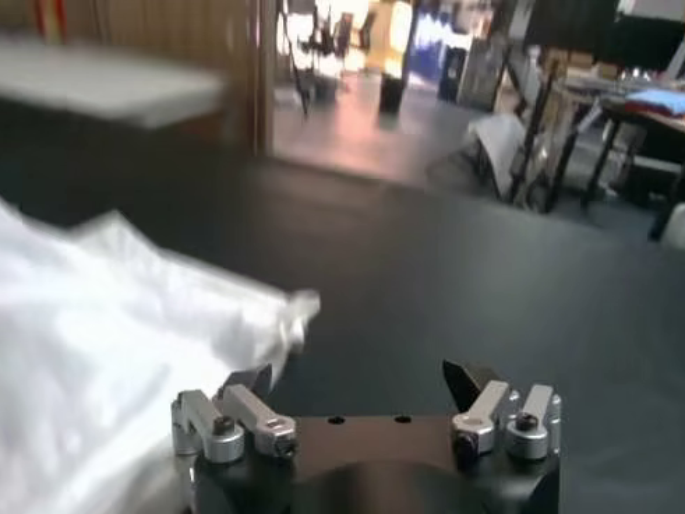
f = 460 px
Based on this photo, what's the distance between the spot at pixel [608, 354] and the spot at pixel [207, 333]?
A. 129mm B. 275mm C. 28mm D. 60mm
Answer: B. 275mm
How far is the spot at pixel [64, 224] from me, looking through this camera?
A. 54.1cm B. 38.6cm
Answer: B. 38.6cm
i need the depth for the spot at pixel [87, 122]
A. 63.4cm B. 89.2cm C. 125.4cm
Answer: A. 63.4cm
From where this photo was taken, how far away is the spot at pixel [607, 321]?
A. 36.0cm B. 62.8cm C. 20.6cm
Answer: A. 36.0cm
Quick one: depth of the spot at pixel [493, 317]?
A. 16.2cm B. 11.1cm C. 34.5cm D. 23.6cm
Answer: C. 34.5cm
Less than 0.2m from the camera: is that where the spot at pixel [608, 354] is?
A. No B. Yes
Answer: A. No
